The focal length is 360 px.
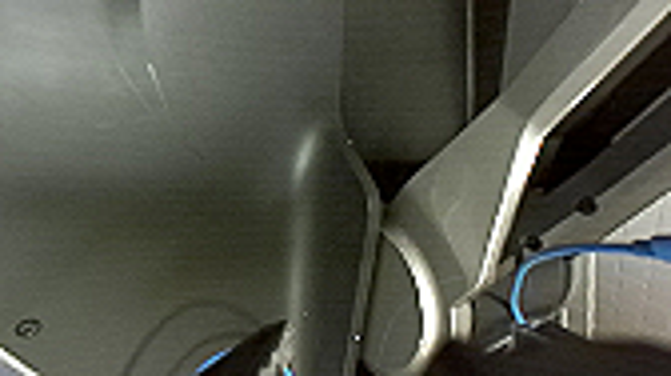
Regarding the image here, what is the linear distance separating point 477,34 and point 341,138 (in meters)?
0.22

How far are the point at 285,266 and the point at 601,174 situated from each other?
7.15 inches

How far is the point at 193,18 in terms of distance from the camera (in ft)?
0.60

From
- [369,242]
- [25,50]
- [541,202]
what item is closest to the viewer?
[25,50]

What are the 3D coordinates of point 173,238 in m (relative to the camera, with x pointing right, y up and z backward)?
(-0.087, -0.022, -0.198)

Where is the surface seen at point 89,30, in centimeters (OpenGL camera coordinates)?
(-10.9, 7.6, -16.0)

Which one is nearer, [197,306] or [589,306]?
[197,306]

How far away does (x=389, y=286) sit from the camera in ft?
0.76

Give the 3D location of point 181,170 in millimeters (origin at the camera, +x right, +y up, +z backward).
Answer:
(-81, 15, -193)

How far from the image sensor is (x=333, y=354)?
25.5cm

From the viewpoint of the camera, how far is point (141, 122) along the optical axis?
178 mm

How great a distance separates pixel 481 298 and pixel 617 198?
8.8cm

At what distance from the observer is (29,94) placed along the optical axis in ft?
0.50

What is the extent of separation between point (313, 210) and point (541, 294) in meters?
0.17

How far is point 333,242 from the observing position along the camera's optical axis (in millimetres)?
237

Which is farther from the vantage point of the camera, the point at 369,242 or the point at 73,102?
the point at 369,242

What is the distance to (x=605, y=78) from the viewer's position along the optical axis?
0.524 feet

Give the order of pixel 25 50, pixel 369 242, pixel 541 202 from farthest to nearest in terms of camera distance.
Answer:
pixel 369 242 > pixel 541 202 > pixel 25 50

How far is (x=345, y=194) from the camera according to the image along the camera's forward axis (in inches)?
8.93

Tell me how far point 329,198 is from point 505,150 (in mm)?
106

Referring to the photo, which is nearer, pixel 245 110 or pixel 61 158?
pixel 61 158

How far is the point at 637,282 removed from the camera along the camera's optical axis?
1.17 m

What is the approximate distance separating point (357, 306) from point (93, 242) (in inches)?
6.18
